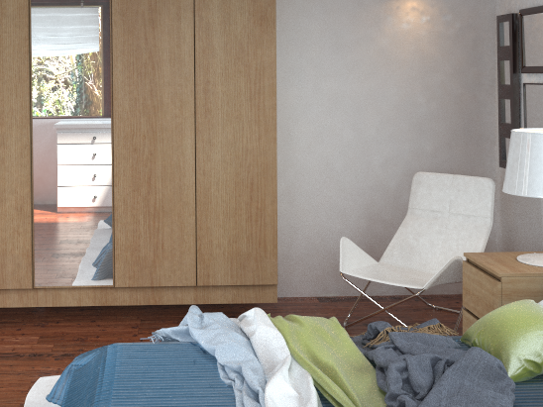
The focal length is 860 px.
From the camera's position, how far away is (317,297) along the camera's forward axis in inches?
214

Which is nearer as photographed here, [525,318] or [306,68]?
[525,318]

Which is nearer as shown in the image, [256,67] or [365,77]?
[256,67]

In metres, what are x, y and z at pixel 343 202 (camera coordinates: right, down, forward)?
(0.43, -0.01, 5.38)

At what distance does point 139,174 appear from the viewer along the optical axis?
460 cm

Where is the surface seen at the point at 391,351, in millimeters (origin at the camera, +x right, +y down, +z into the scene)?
(398, 487, 3040)

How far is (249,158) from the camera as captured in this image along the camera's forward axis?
466cm

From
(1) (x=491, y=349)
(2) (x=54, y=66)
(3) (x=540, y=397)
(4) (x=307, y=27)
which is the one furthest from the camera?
(4) (x=307, y=27)

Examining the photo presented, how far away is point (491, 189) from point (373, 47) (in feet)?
3.77

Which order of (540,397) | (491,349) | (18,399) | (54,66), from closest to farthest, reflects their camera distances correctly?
(540,397) < (491,349) < (18,399) < (54,66)

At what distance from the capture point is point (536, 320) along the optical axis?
10.6ft

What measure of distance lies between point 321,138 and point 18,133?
1839mm

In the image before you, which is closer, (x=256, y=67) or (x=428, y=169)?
(x=256, y=67)

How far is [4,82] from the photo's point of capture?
4.43 metres

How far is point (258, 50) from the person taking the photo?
4.58 meters

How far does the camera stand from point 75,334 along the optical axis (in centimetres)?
461

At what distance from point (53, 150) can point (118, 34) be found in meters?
0.71

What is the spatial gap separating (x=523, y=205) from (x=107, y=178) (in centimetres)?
235

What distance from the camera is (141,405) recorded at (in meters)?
2.86

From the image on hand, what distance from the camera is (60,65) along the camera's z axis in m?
4.47

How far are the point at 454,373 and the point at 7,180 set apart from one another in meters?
2.72

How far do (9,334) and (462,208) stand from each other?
252cm

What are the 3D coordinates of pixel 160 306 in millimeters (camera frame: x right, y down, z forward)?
(-660, 601, 5165)
